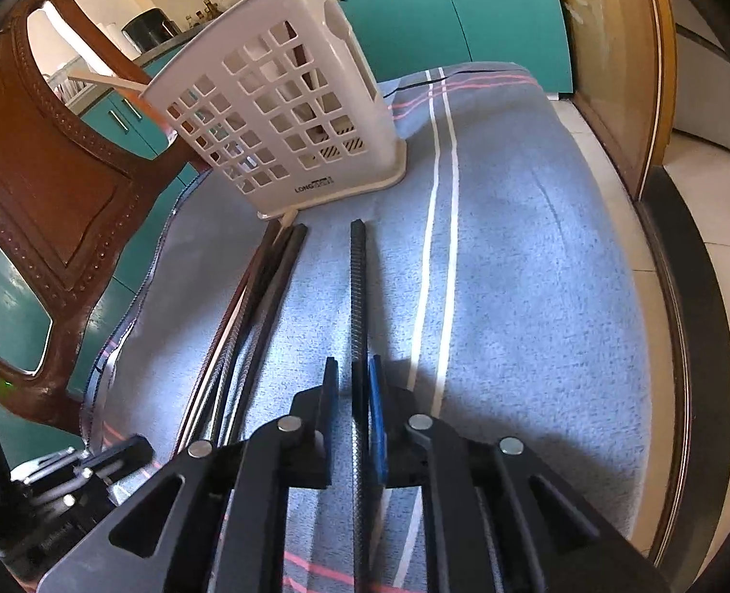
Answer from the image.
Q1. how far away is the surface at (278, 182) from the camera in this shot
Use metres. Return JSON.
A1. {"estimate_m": 0.204}

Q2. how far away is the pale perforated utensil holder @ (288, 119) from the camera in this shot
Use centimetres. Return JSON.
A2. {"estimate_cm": 15.4}

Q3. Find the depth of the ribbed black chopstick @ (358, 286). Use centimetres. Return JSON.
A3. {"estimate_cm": 14.6}

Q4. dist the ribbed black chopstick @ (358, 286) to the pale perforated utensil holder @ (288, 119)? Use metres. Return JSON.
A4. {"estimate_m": 0.113}

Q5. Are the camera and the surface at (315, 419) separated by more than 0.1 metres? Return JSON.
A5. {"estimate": false}

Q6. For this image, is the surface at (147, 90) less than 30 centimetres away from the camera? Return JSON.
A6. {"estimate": true}

